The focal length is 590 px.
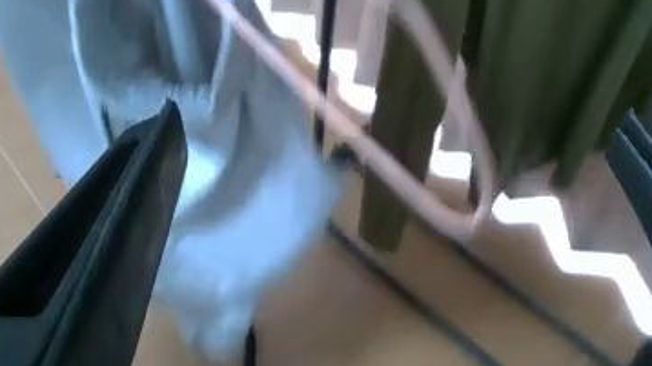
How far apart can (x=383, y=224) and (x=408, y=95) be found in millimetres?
392

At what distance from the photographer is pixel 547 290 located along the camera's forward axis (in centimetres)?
107.9

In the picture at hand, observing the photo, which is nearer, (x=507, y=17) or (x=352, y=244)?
(x=507, y=17)

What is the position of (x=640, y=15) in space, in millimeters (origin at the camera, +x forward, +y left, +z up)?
(582, -322, 172)

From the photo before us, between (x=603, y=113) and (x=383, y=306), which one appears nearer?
(x=603, y=113)

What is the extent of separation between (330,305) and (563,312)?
42.0 cm

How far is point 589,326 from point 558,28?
626 mm

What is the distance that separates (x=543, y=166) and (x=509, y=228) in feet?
1.202

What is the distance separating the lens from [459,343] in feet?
3.401

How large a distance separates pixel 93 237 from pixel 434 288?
103.2cm

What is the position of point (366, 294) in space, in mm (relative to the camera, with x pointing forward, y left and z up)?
(1094, -77, -202)

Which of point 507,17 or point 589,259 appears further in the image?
point 589,259

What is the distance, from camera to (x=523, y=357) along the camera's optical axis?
101.8 centimetres

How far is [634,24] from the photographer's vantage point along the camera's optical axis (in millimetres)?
588

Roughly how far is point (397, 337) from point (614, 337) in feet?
1.255

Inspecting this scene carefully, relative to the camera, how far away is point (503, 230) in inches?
45.10

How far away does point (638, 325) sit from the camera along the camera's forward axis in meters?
1.038

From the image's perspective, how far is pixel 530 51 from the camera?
662 mm

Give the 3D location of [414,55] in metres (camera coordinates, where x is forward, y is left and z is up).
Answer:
(0.705, -0.107, 0.154)

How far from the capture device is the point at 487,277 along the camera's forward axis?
109.7cm

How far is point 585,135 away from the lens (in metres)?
0.689
